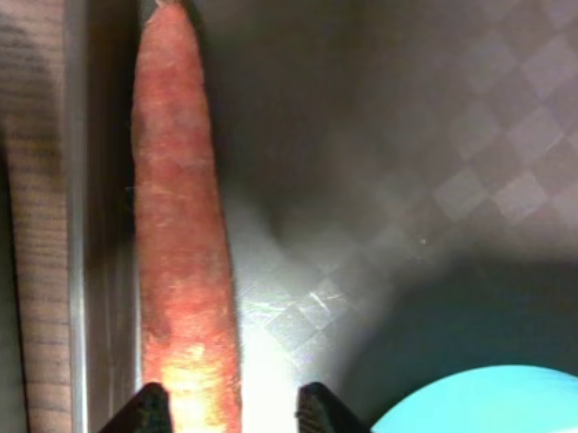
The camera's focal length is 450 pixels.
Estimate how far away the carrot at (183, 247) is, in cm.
10.7
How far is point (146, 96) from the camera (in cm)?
10.2
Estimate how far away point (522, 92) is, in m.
0.120
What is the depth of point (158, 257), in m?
0.106
